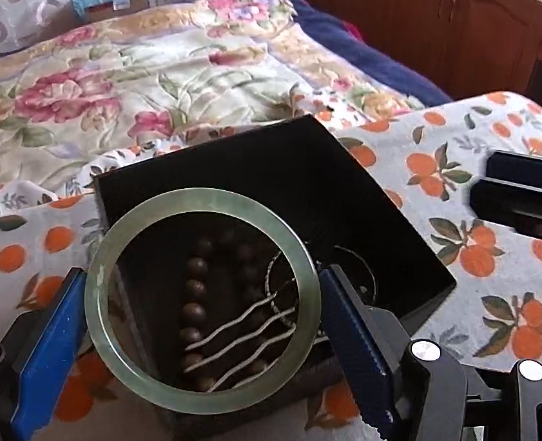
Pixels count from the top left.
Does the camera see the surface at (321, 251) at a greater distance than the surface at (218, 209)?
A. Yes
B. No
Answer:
A
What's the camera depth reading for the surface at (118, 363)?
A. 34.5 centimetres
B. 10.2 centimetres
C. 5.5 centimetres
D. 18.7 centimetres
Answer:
B
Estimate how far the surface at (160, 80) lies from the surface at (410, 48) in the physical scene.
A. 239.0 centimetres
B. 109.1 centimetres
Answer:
B
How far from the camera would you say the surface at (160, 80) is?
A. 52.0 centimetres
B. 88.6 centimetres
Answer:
B
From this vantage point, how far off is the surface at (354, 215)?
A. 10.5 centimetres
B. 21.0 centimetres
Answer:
B
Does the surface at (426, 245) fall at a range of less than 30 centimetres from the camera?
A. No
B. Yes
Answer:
B
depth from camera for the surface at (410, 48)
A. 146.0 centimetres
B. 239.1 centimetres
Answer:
A
